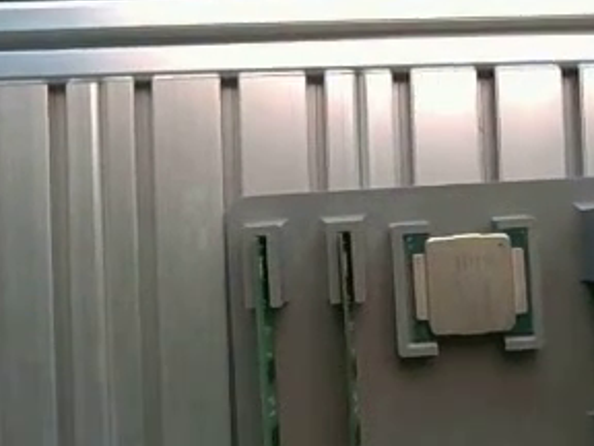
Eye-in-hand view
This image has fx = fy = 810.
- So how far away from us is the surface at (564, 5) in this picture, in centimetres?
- Somewhere near 37.5cm.
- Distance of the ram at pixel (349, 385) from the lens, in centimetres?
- Its depth is about 35.6cm.
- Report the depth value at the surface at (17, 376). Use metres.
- 0.378m from the camera.
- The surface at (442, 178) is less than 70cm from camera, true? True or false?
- True
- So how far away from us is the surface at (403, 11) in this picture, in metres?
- That's 0.378m.
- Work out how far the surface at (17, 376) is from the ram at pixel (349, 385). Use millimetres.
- Around 152mm.
